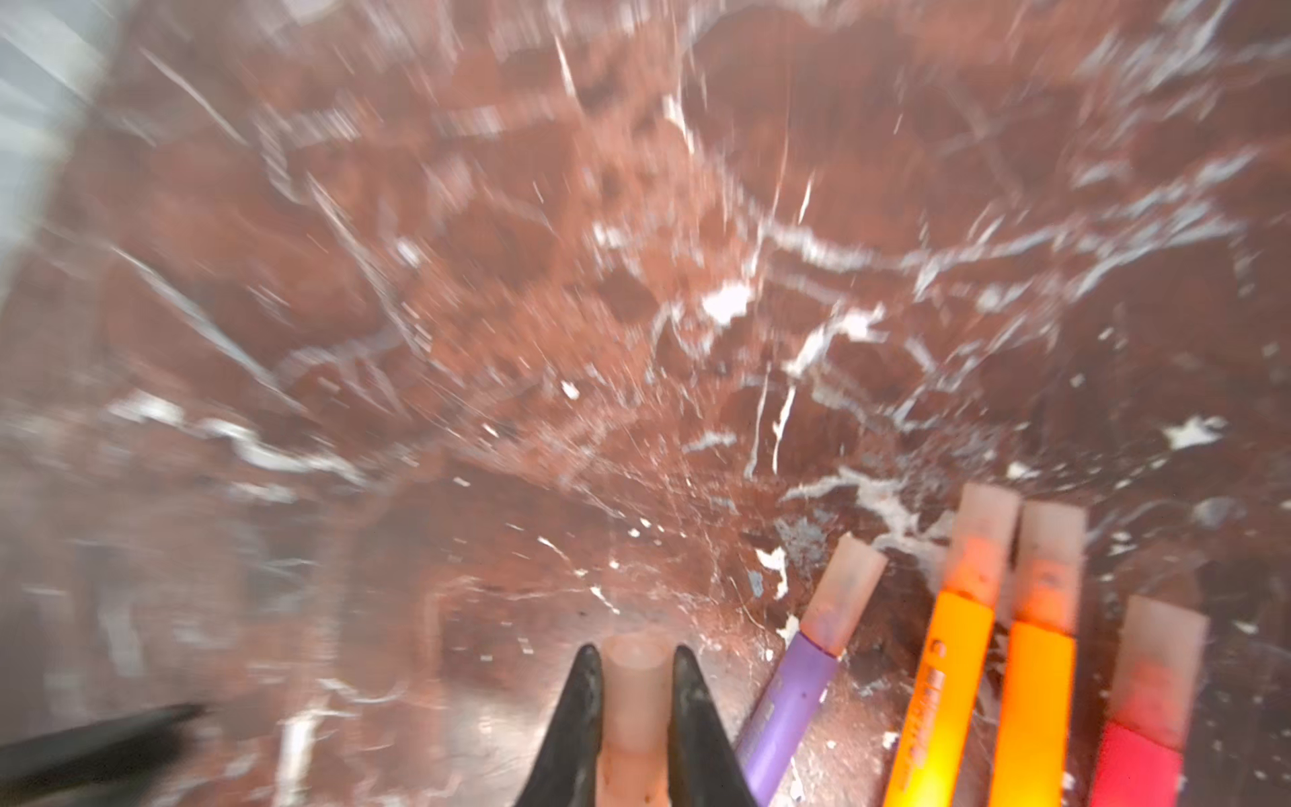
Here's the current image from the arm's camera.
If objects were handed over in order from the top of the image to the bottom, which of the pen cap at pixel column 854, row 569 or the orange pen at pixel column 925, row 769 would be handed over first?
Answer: The pen cap
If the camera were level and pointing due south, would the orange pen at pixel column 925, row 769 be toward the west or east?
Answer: West
